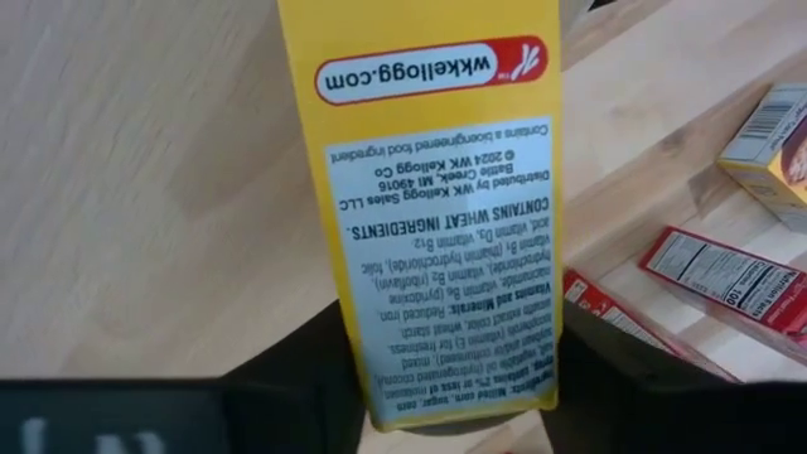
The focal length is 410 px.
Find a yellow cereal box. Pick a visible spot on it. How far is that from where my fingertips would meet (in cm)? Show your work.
Where the fingertips would meet: at (447, 298), depth: about 10.9 cm
Yellow cereal box: at (429, 189), depth: about 6.6 cm
Forward = object depth - fingertip depth = 6.6 - 10.9 = -4.3 cm
Right of the fingertips: about -0.7 cm
Down from the fingertips: about -2.5 cm
Straight-line distance = sqrt(forward^2 + right^2 + down^2) = sqrt((-4.3)^2 + (-0.7)^2 + (-2.5)^2) = 5.0 cm
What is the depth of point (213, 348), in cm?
13.9
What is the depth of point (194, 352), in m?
0.14
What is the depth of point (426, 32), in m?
0.06
